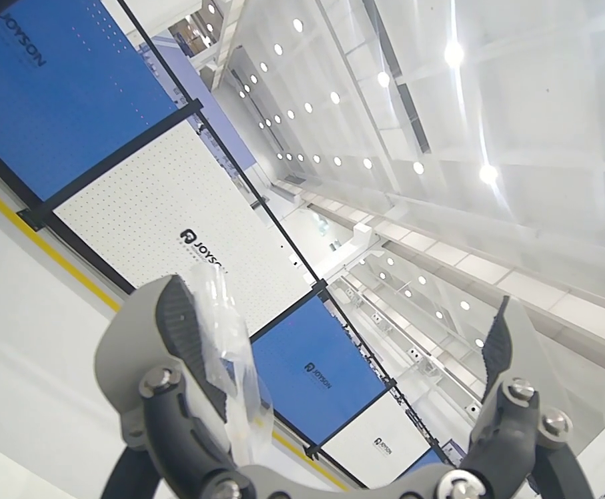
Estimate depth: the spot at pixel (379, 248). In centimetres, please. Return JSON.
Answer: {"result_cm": 1434}
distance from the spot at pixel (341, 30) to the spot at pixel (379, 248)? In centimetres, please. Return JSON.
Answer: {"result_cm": 819}
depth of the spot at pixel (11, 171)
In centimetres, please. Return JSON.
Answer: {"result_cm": 193}
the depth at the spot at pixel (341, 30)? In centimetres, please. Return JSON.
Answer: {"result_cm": 1052}
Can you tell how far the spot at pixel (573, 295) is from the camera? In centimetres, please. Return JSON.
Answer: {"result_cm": 711}
